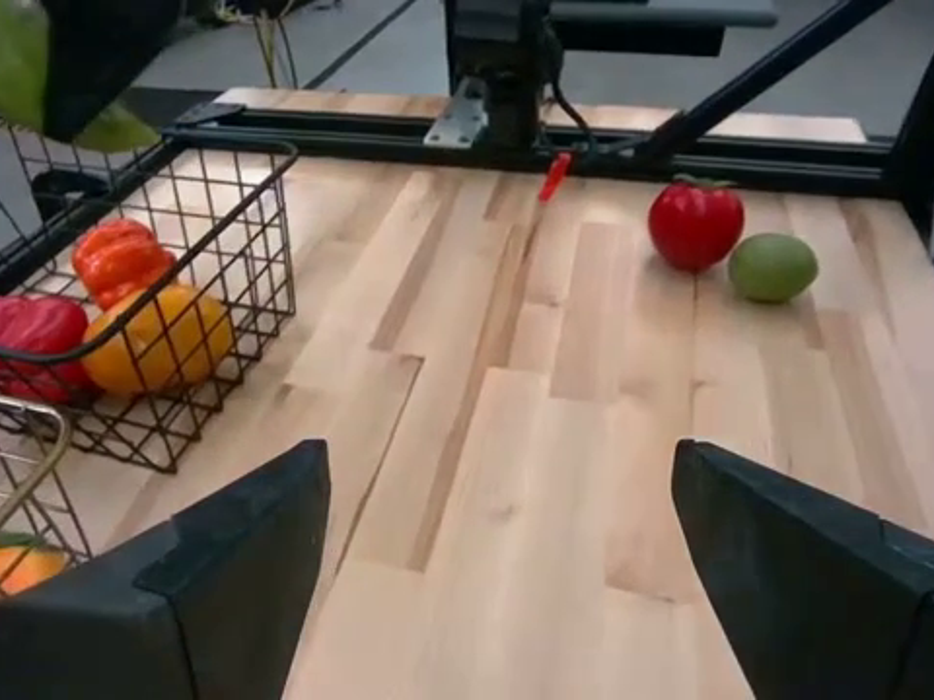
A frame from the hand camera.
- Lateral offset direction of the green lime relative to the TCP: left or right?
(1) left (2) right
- (2) right
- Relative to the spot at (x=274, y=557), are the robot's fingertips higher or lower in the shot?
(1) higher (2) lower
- (1) higher
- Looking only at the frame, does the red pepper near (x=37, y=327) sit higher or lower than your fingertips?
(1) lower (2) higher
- (2) higher
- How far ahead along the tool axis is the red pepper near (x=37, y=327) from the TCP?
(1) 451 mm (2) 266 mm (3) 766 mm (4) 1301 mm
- (2) 266 mm
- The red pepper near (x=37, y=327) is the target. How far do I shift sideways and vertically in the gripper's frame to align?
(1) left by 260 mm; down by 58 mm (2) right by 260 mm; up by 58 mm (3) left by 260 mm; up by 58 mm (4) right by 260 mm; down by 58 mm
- (1) left by 260 mm; down by 58 mm
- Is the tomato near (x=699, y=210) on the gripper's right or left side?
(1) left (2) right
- (2) right
